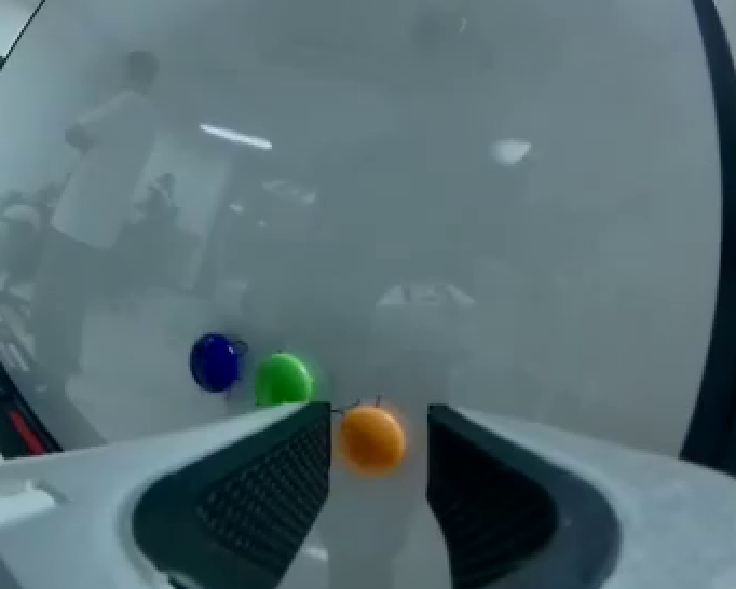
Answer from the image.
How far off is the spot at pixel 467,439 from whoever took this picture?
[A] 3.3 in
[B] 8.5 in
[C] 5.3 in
[A]
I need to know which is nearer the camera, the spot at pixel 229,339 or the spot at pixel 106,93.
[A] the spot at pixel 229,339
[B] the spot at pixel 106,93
[A]
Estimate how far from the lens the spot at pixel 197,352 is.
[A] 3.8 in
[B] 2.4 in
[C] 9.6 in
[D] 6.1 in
[D]
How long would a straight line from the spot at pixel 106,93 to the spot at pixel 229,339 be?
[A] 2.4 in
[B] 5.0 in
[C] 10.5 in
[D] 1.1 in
[C]
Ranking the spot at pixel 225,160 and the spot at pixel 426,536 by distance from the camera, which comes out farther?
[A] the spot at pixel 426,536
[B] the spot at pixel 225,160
[B]
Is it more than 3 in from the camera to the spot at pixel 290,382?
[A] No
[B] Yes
[B]
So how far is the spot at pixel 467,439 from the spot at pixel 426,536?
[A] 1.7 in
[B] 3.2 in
[B]
